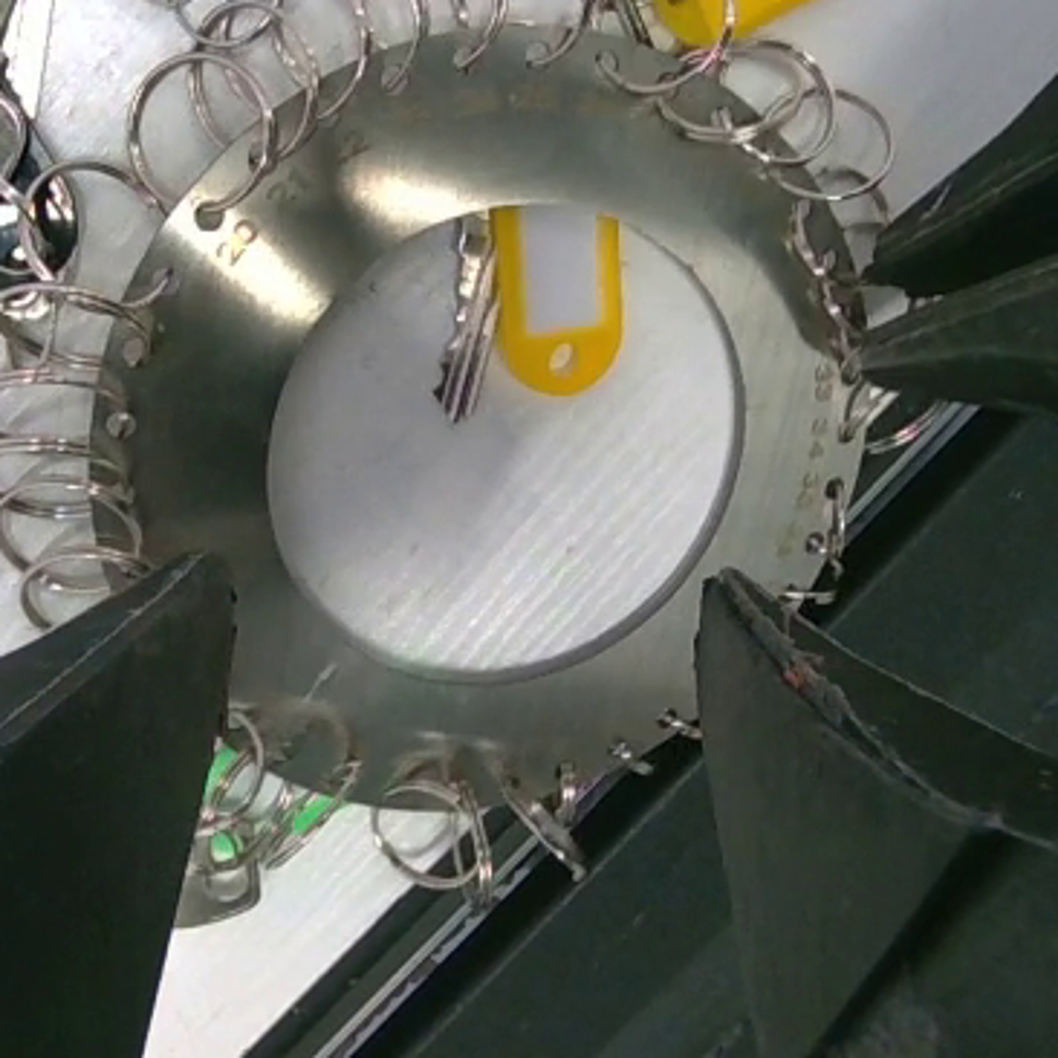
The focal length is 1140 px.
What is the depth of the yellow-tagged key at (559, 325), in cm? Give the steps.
Actual size ≈ 3.1 cm
Edge pixels: (554, 209), (563, 394)
Size in the image = sqrt((563 - 554)^2 + (394 - 209)^2) = 185 px
Depth = focal length * actual size / size in the image = 1140 * 3.1 / 185 = 19.1 cm
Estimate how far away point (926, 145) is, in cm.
20.8
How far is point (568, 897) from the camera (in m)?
0.231
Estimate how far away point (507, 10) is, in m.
0.176
